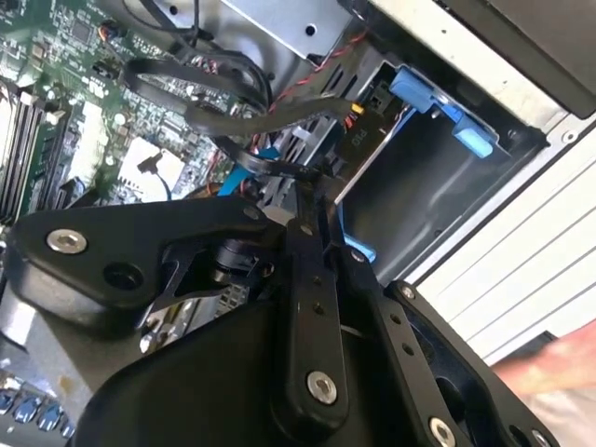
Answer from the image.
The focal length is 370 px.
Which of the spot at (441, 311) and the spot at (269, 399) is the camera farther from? the spot at (441, 311)
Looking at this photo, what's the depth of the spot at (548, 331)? 583mm
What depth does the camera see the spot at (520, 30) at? 115mm
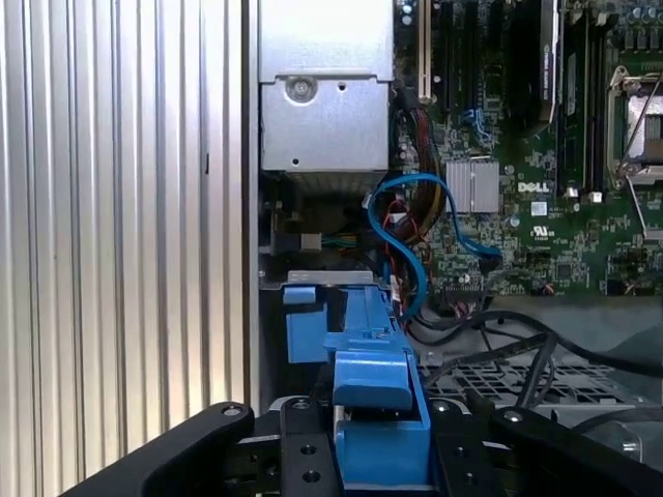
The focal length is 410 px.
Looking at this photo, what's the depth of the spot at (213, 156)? 364mm
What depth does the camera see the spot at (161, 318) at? 368mm
